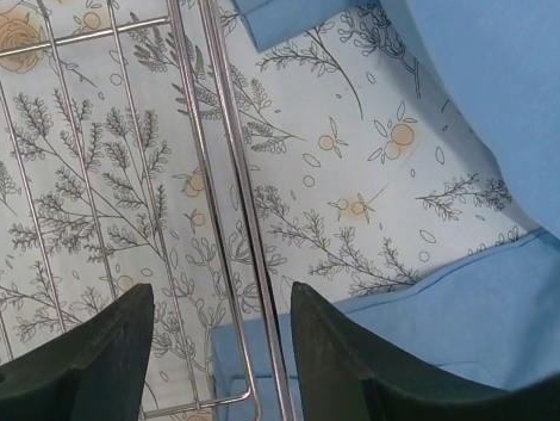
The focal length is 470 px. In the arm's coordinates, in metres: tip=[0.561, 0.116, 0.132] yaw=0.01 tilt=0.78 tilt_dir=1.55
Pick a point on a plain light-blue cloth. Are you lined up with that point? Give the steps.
Plain light-blue cloth: at (512, 316)
Spot straight below the gripper: (217, 249)
Offset right in the image: about 0.169 m
Offset up in the image: about -0.038 m
Image right, in the arm's axes = (cos(yaw), sin(yaw)) = (cos(0.01), sin(0.01)) = (1.000, 0.010)
Image up, in the arm's axes = (-sin(yaw), cos(yaw)) = (-0.010, 1.000)
Move = offset right * image right + offset up * image up = 0.169 * (1.000, 0.010) + (-0.038) * (-0.010, 1.000) = (0.169, -0.036) m
Goal = tip + move = (0.561, 0.116) + (0.169, -0.036) = (0.730, 0.080) m
Length of the move = sqrt(0.169^2 + (-0.036)^2) = 0.173 m
Lined up (within 0.02 m)? 0.173 >= 0.02, so no
